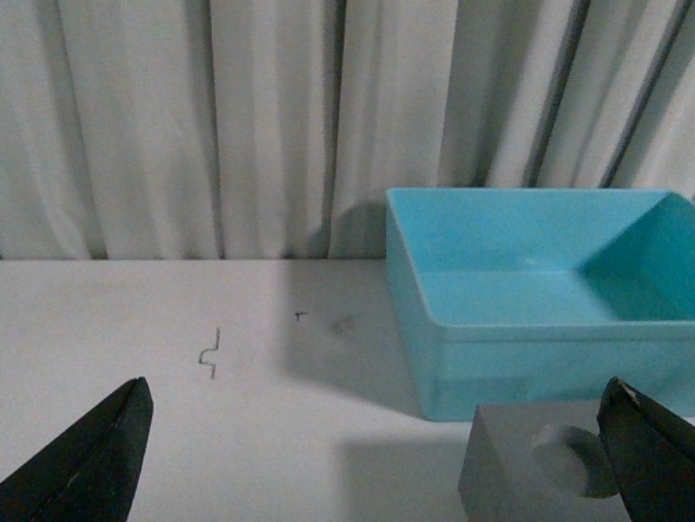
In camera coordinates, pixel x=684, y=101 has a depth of 575 mm.
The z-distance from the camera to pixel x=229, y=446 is 408 mm.
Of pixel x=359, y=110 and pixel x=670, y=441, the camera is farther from pixel x=359, y=110.
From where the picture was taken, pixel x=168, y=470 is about 386 mm away.
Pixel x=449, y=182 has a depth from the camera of 618 mm.
